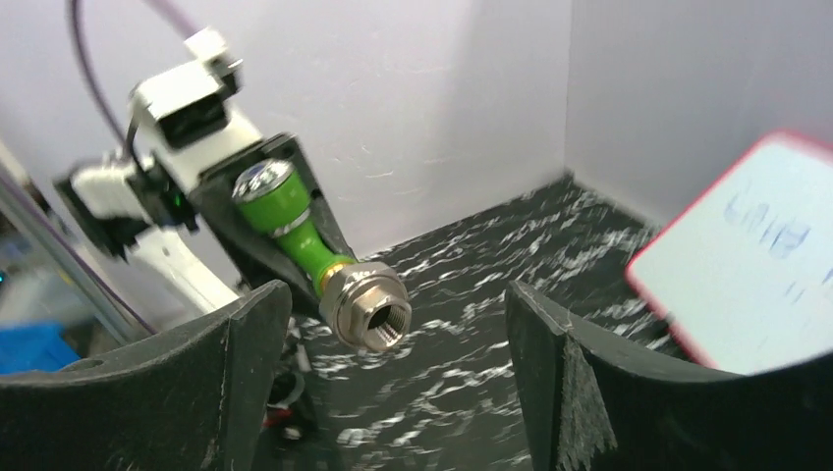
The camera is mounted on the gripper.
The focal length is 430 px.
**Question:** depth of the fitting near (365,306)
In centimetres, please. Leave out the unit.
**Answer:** 18.3

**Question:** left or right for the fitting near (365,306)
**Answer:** left

